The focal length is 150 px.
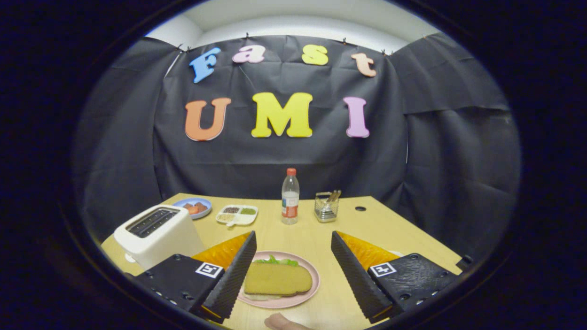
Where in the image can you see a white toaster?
[158, 233]

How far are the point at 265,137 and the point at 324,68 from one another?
690 millimetres

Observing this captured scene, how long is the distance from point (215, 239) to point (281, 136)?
0.692 meters

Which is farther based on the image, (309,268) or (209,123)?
(209,123)

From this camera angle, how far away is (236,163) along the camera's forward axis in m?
0.842

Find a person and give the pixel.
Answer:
(288, 324)

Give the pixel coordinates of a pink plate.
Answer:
[313, 277]

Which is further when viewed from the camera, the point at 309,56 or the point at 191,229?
the point at 309,56

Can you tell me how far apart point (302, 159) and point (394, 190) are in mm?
706

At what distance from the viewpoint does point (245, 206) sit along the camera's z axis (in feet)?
2.113

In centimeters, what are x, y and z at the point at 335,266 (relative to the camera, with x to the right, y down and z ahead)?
(10.5, 29.7, 28.9)

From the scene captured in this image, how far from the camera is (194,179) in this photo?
0.807m

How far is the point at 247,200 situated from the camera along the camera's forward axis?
0.766m

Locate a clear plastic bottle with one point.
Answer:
(290,196)

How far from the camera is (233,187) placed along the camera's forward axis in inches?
33.62

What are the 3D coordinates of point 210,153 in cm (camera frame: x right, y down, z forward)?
(-49.7, -8.0, 81.2)

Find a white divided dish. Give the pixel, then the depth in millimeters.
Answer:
[237,215], 553 millimeters

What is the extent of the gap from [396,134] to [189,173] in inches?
55.76

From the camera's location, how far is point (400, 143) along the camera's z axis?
853 mm

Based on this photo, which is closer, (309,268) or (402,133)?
(309,268)

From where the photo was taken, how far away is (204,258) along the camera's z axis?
0.248 ft

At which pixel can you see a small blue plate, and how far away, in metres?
(193, 203), 0.617 metres

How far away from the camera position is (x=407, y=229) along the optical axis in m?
0.391
